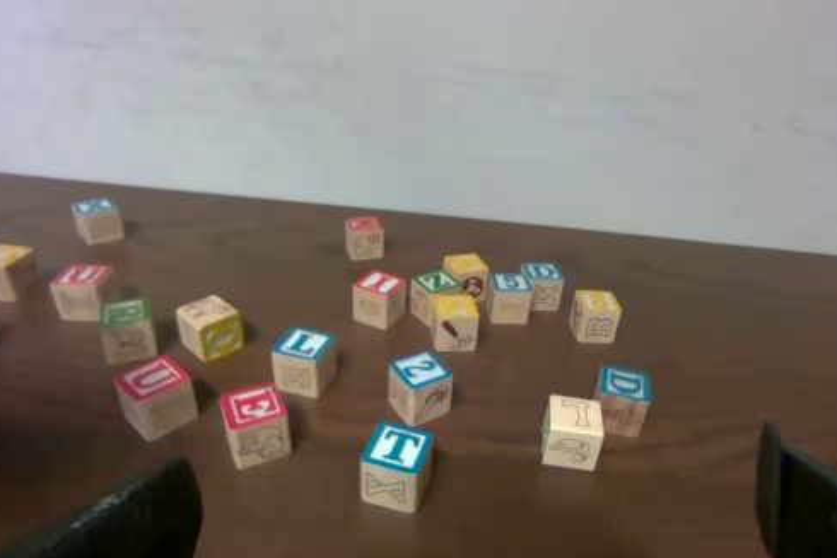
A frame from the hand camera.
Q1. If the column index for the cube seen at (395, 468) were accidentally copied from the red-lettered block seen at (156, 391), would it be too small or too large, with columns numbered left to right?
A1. too small

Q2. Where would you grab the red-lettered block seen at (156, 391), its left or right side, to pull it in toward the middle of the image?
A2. right

